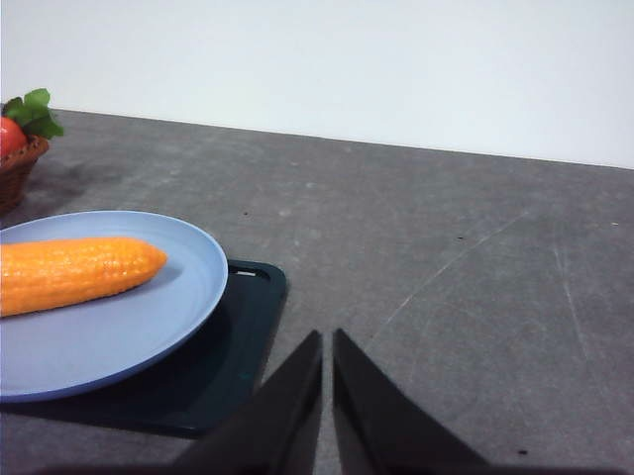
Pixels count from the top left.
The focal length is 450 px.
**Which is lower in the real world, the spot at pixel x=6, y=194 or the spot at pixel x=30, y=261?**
spot at pixel x=6, y=194

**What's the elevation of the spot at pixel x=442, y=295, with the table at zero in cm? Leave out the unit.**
0.0

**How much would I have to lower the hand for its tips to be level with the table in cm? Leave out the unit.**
13.3

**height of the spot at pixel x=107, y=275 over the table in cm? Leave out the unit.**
3.4

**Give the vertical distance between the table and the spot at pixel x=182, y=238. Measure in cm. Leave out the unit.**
2.5

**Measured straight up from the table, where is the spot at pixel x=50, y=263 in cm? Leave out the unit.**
4.5

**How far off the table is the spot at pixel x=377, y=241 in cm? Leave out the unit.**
0.0

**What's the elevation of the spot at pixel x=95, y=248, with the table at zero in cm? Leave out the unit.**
4.7

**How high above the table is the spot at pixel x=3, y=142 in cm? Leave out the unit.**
7.2

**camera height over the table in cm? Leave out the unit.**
21.9

